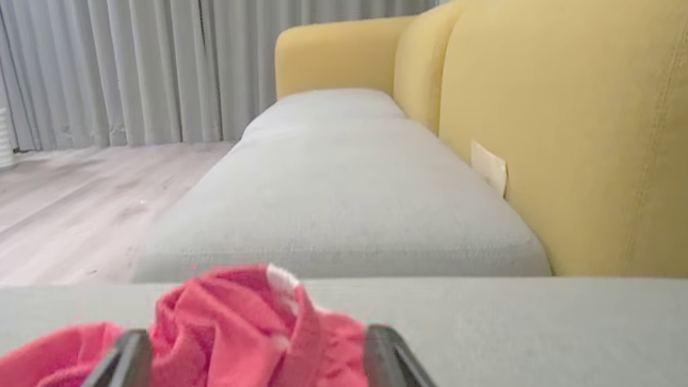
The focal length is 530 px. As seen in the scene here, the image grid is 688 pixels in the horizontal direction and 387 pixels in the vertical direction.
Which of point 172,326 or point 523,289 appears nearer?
point 172,326

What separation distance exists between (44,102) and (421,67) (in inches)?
124.98

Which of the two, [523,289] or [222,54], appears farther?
[222,54]

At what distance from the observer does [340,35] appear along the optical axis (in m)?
2.941

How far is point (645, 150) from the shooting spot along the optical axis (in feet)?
1.994

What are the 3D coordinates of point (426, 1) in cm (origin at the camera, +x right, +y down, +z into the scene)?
(49.9, -120.8, 383.0)

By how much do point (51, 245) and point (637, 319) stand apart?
1819 millimetres

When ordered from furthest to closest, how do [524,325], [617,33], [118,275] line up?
[118,275]
[617,33]
[524,325]

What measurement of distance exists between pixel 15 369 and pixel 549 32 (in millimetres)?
832

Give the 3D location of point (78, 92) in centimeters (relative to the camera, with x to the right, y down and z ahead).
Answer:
(-196.4, -77.1, 384.2)

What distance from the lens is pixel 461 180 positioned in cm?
93.0

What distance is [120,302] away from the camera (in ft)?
1.449

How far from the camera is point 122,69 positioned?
12.554 feet

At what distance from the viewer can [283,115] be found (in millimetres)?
1931

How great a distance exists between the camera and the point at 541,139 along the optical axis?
84.3 cm

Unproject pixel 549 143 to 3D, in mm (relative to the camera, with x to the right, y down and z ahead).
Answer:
(278, -63, 809)

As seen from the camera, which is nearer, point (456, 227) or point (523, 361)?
point (523, 361)

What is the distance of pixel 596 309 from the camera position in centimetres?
42.0

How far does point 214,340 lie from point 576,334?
27.5 centimetres

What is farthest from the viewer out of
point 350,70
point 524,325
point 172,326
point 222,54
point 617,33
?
point 222,54

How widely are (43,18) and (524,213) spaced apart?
394.9 cm

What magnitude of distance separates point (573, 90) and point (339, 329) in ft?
1.983

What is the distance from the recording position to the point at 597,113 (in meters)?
0.677
